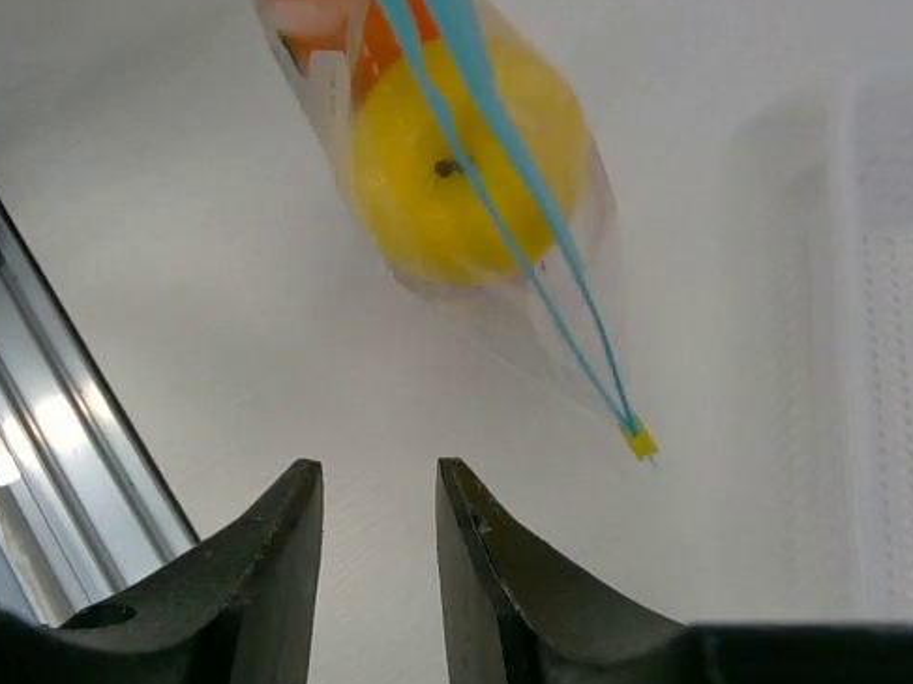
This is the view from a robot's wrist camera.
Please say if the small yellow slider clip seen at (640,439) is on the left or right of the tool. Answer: In the photo, the small yellow slider clip seen at (640,439) is found to the right of the gripper.
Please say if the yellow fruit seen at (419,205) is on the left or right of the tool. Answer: In the photo, the yellow fruit seen at (419,205) is found to the right of the gripper.
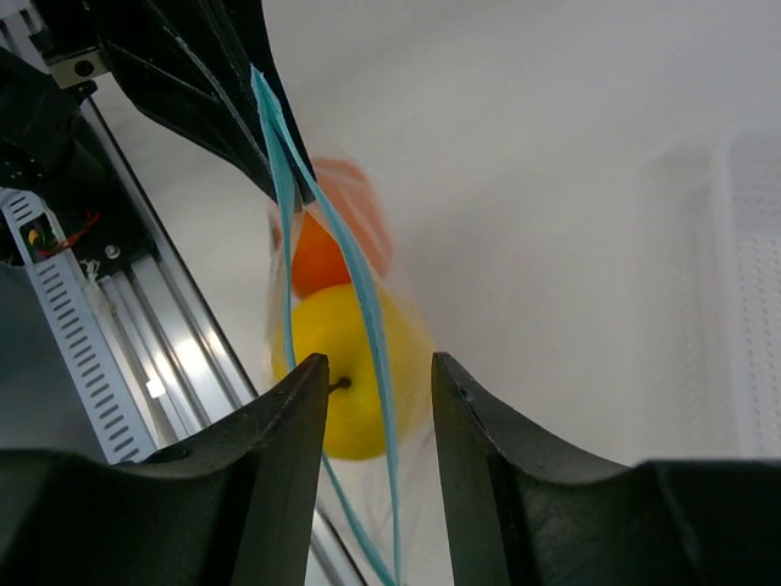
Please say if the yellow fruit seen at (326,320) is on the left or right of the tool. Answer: In the photo, the yellow fruit seen at (326,320) is found to the left of the gripper.
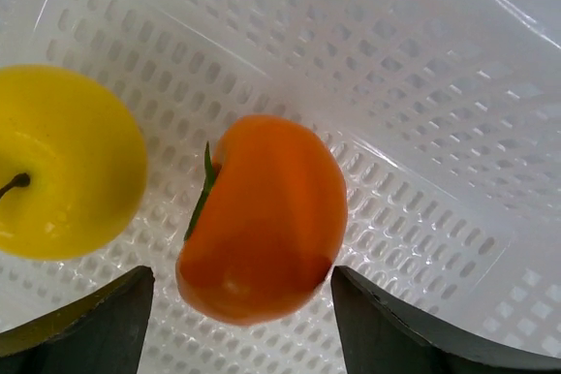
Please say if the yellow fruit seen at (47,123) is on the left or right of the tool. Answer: In the photo, the yellow fruit seen at (47,123) is found to the left of the gripper.
